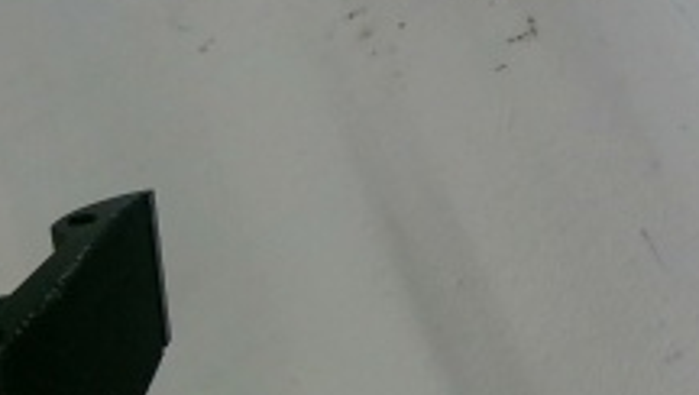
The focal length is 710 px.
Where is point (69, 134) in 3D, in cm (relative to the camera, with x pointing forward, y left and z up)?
(29.6, 11.6, 2.6)

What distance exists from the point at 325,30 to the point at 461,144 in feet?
0.25

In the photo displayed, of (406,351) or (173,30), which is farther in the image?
(173,30)

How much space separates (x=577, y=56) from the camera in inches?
10.94

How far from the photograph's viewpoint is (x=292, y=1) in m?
0.30

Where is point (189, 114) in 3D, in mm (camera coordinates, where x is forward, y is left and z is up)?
(291, 66, 34)

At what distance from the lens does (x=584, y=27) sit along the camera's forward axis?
280 mm

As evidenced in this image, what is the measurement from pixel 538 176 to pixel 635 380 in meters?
0.08

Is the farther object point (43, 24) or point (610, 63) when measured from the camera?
point (43, 24)

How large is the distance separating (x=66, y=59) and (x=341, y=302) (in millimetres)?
159

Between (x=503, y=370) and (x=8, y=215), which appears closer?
(x=503, y=370)

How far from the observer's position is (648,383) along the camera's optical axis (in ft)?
0.81

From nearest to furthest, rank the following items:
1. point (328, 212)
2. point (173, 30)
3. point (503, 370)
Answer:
1. point (503, 370)
2. point (328, 212)
3. point (173, 30)

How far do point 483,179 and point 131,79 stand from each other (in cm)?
15.3

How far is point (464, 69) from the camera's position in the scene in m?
0.28

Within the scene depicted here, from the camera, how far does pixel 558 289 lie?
25.7cm

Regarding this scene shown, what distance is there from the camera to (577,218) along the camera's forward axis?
0.26 m

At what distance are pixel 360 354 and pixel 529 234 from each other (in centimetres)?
7.7

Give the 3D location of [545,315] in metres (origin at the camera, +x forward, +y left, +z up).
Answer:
(0.256, -0.072, -0.043)

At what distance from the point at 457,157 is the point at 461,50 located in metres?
0.04

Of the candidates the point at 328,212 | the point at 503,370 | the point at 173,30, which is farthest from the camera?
the point at 173,30

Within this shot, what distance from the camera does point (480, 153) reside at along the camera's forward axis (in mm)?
273

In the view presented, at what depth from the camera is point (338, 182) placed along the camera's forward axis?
277 millimetres
